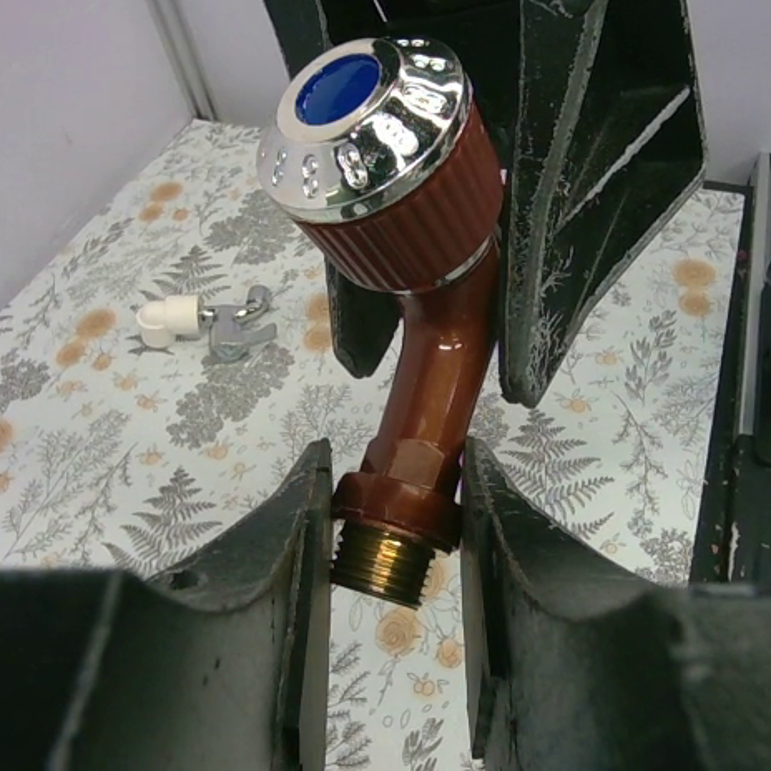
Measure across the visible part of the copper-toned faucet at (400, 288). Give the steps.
True size ≈ 9.2 cm
Edges: (356, 42), (448, 551)
Apparent size = √((448 - 356)² + (551 - 42)²) = 517 px
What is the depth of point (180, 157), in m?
0.836
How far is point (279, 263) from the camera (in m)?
0.689
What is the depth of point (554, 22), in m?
0.120
